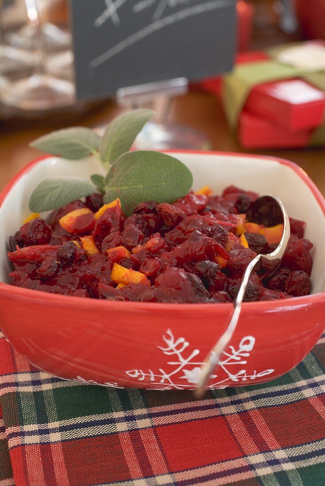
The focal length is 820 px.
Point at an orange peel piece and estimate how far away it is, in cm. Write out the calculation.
Position in the image: (127, 276)
Endpoints: (111, 271), (149, 282)
Span in the image = √((149 - 111)² + (282 - 271)²) = 40 px
True span ≈ 2.2 cm
Distance from the camera = focal length × true span / span in the image = 820 × 2.2 / 40 = 45.1 cm
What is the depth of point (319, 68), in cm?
79.2
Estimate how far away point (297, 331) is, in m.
0.436
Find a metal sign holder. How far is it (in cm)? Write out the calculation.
Position in the image: (160, 123)
Endpoints: (136, 86), (190, 149)
Span in the image = √((190 - 136)² + (149 - 86)²) = 83 px
True span ≈ 8.1 cm
Distance from the camera = focal length × true span / span in the image = 820 × 8.1 / 83 = 80.0 cm
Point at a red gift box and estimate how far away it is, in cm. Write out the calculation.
Position in the image: (268, 134)
Endpoints: (238, 127), (307, 142)
Span in the image = √((307 - 238)² + (142 - 127)²) = 71 px
True span ≈ 6.6 cm
Distance from the camera = focal length × true span / span in the image = 820 × 6.6 / 71 = 76.2 cm
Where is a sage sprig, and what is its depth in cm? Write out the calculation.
Position in the image: (117, 165)
Endpoints: (30, 144), (190, 172)
Span in the image = √((190 - 30)² + (172 - 144)²) = 162 px
True span ≈ 10.6 cm
Distance from the camera = focal length × true span / span in the image = 820 × 10.6 / 162 = 53.7 cm
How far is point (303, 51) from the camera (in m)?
0.841
